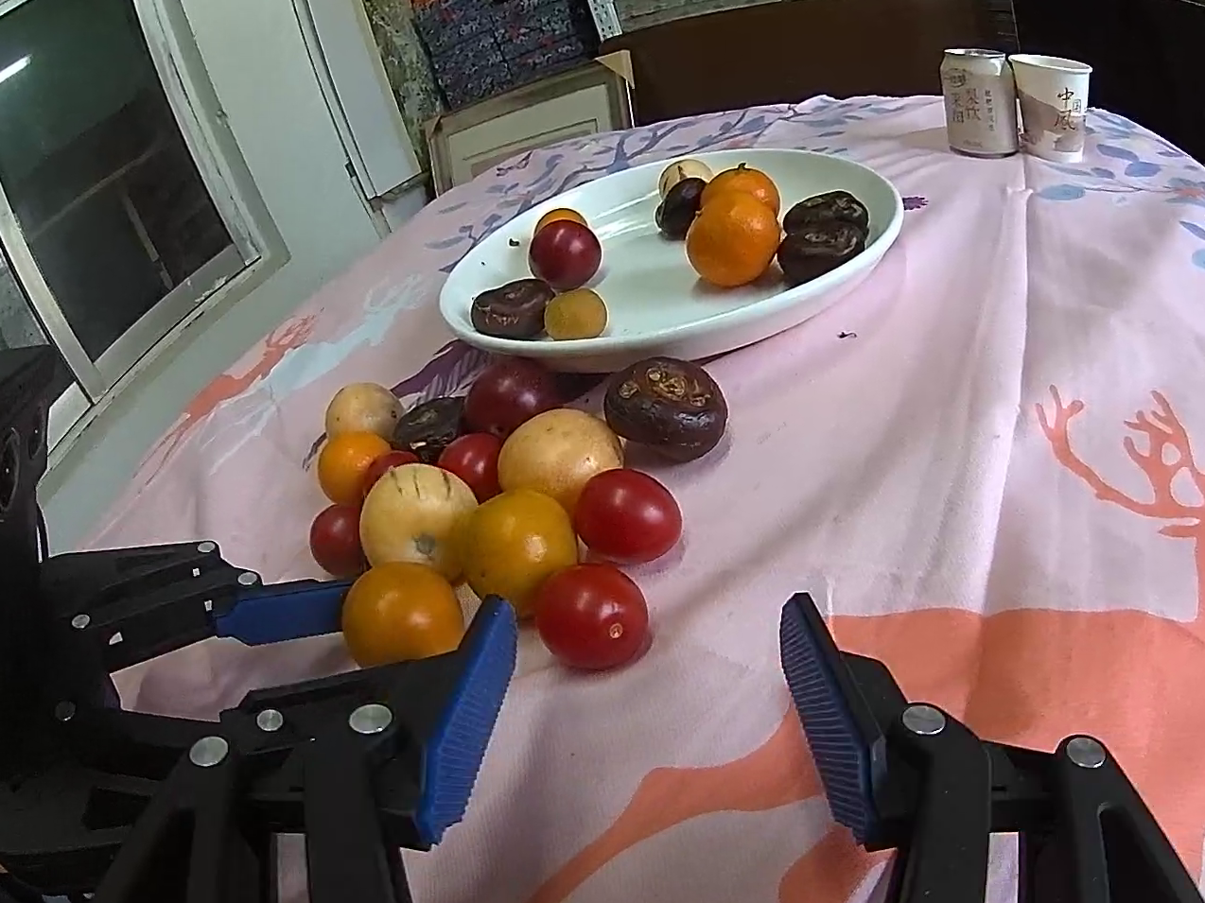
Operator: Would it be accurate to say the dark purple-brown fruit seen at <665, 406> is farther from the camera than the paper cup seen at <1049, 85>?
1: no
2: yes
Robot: 1
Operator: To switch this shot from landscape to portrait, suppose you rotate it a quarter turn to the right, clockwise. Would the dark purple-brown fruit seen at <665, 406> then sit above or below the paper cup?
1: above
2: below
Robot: 1
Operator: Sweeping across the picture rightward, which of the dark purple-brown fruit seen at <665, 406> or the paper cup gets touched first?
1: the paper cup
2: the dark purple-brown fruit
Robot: 2
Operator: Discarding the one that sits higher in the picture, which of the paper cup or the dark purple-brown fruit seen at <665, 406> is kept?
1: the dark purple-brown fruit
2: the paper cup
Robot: 1
